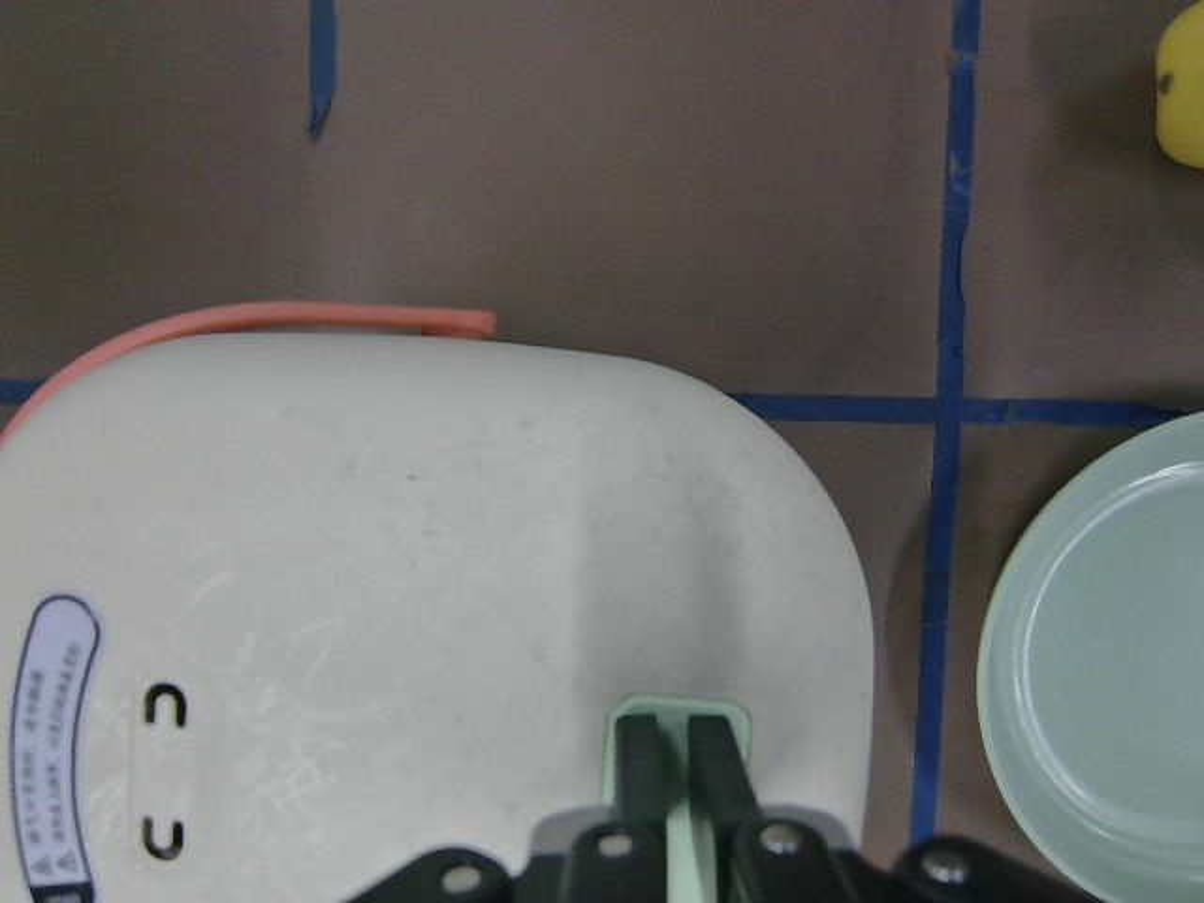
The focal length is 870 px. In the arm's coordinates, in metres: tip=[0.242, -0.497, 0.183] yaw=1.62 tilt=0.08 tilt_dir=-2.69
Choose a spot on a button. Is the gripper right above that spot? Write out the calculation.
Button: at (678, 715)
Where the gripper would land: (653, 588)
Gap right in the picture ≈ 0.002 m
Gap up in the picture ≈ 0.011 m, after correcting for the viewing angle (in raw pixels, the point is below the landing spot)
Picture right, in the arm's axes = (cos(yaw), sin(yaw)) = (cos(1.62), sin(1.62)) = (-0.049, 0.999)
Picture up, in the arm's axes = (-sin(yaw), cos(yaw)) = (-0.999, -0.049)
Move = gap right × picture right + gap up × picture up = 0.002 × (-0.049, 0.999) + 0.011 × (-0.999, -0.049) = (-0.011, 0.001) m
Target = tip + move = (0.242, -0.497) + (-0.011, 0.001) = (0.231, -0.496) m
Length of the move = √((-0.011)² + 0.001²) = 0.011 m
Lined up (within 0.02 m)? 0.011 < 0.02, so yes
